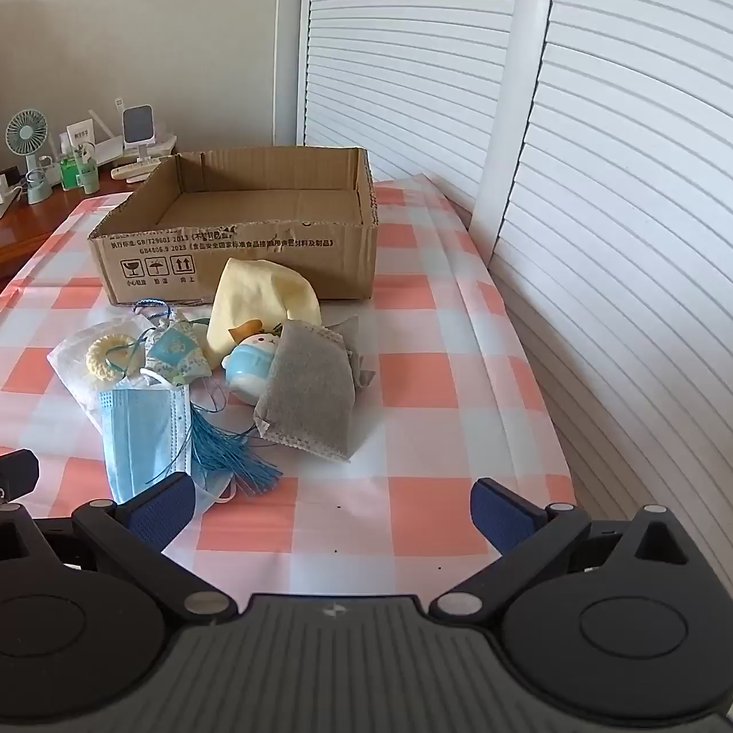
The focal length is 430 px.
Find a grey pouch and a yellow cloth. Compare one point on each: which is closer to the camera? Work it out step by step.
Grey pouch: pixel (305, 404), depth ≈ 26.8 cm
Yellow cloth: pixel (254, 290), depth ≈ 30.9 cm
Compare the depths: 26.8 < 30.9
Closer to the camera: grey pouch
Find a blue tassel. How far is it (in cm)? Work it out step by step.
Location: (216, 448)
Edges: (191, 440), (280, 477)
Size in the image = √((280 - 191)² + (477 - 440)²) = 96 px
Physical size ≈ 6.0 cm
Distance from the camera = focal length × physical size / size in the image = 430 × 6.0 / 96 = 26.9 cm
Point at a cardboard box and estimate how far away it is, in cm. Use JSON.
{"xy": [296, 206], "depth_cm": 49.0}
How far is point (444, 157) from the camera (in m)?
0.571
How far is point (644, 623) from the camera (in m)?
0.042
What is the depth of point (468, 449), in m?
0.279
